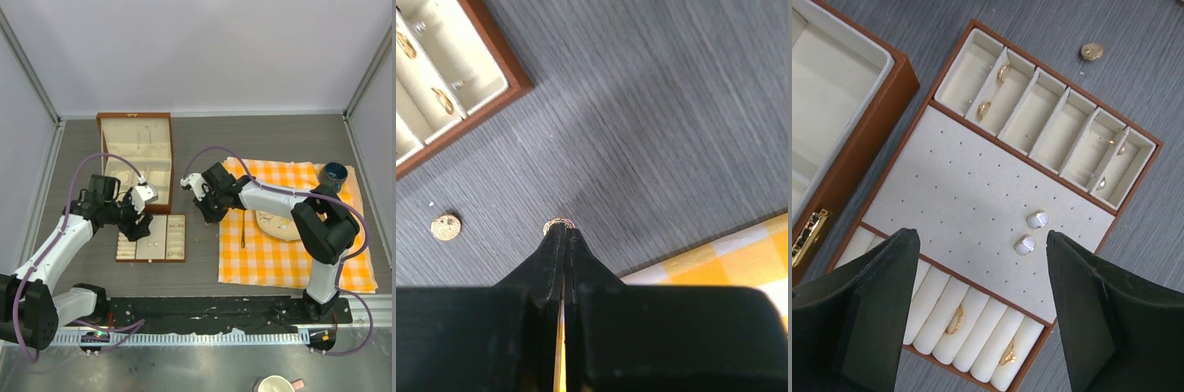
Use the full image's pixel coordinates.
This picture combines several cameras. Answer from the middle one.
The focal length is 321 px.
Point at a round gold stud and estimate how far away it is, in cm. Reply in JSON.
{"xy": [445, 228], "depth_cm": 17.3}
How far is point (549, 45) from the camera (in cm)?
14.3
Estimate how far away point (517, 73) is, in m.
0.132
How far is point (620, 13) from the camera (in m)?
0.136
